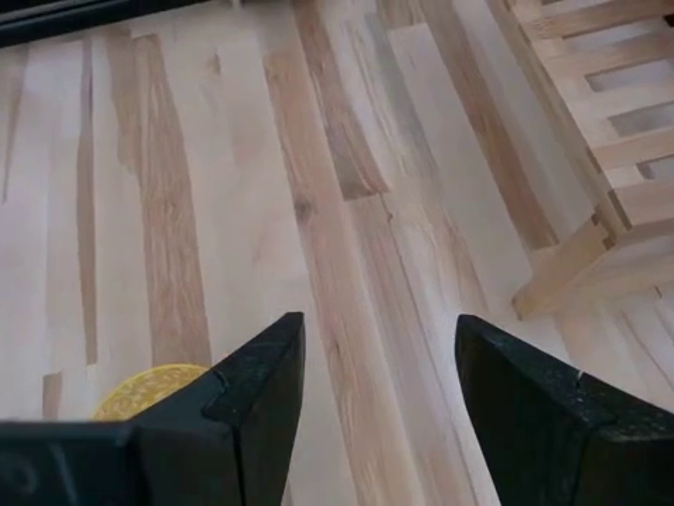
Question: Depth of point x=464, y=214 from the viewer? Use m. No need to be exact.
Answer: Approximately 0.39 metres

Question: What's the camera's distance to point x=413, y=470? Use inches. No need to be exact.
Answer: Approximately 12 inches

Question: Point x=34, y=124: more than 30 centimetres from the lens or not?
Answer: Yes

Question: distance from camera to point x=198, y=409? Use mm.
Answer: Approximately 63 millimetres

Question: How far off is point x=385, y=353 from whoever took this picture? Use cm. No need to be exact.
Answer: Approximately 35 centimetres

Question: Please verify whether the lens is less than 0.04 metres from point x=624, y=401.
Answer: No

